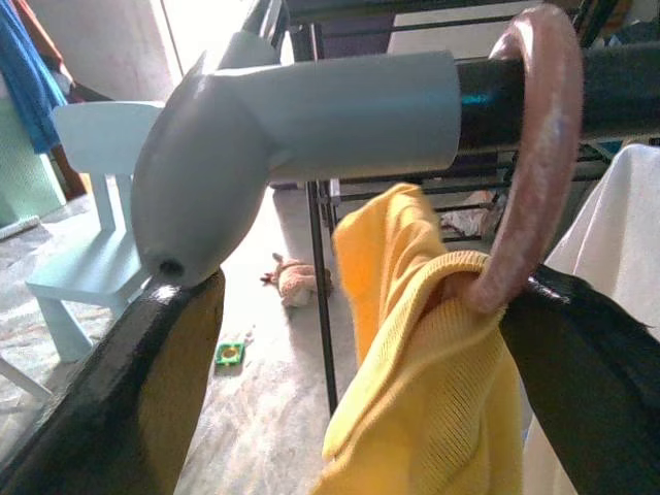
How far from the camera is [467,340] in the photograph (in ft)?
0.27

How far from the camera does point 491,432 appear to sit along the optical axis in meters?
0.11

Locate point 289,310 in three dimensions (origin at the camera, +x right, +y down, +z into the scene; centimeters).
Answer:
(-13.4, 19.0, 126.6)

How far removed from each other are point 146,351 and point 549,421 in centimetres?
7.4

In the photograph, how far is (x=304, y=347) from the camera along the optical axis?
114.1 centimetres

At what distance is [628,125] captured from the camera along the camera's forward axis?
7.4 cm

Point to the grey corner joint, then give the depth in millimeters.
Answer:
(299, 125), 65 millimeters

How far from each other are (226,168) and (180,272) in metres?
0.02

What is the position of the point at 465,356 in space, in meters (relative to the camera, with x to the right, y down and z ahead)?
(0.027, 0.022, 0.085)

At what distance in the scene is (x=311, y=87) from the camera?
6.6 centimetres

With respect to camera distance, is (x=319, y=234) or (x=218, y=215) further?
(x=319, y=234)

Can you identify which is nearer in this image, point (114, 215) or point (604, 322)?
point (604, 322)

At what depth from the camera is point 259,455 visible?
35.56 inches

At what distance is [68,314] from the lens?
43.80 inches

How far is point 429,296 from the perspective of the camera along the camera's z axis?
0.09 m

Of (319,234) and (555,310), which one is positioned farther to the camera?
(319,234)

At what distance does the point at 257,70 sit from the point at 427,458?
0.297 ft

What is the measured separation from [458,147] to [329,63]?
0.03 m
